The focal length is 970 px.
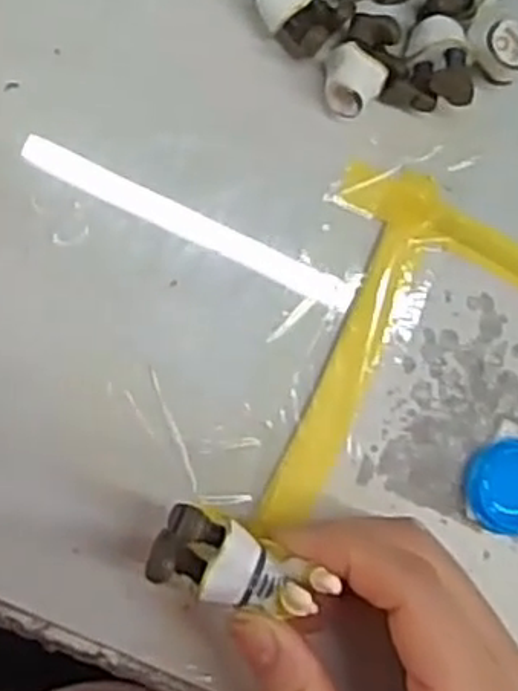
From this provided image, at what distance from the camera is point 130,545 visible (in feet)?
1.003

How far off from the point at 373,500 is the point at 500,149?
124 millimetres

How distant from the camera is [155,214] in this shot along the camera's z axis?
0.301 m

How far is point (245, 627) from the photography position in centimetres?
27.2

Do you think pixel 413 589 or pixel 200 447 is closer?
pixel 413 589

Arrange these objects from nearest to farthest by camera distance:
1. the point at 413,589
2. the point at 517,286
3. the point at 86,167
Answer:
the point at 413,589 → the point at 86,167 → the point at 517,286

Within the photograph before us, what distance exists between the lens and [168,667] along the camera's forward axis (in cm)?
31.3

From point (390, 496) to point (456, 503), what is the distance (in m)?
0.022

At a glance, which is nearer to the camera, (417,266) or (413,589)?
(413,589)

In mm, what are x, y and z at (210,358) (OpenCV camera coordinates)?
(-16, 4, 308)

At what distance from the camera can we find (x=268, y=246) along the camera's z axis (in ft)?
1.018

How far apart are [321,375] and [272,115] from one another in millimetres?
85

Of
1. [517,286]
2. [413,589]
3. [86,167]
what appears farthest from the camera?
[517,286]

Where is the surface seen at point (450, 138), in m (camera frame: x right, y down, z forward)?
(0.064, -0.069, 0.321)

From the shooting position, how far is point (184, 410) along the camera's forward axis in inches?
12.07

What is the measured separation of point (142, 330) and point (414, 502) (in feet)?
0.339

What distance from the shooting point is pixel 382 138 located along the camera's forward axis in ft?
1.039

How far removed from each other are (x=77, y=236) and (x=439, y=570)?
14.2cm

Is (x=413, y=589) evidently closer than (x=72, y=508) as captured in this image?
Yes

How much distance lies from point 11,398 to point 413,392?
128mm

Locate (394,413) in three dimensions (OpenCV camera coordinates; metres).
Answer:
(0.043, 0.021, 0.320)

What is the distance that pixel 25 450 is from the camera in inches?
11.73

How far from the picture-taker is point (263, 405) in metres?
0.311
